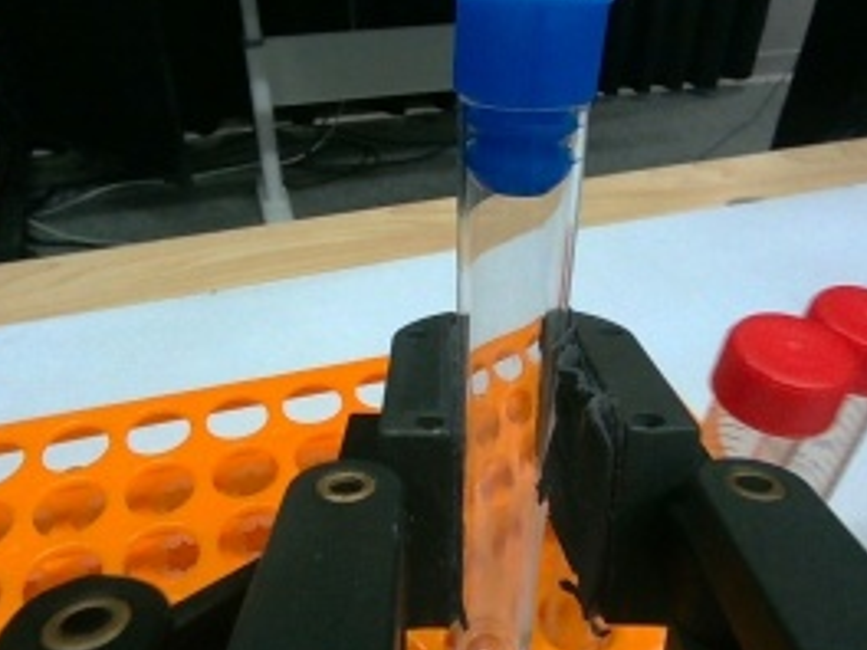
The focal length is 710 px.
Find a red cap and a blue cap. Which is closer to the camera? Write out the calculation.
Red cap: pixel (786, 369), depth: about 11.2 cm
Blue cap: pixel (530, 27), depth: about 5.9 cm
Compare the depths: 5.9 < 11.2
Answer: blue cap
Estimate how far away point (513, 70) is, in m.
0.061
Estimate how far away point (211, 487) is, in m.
0.190
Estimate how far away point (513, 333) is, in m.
0.074
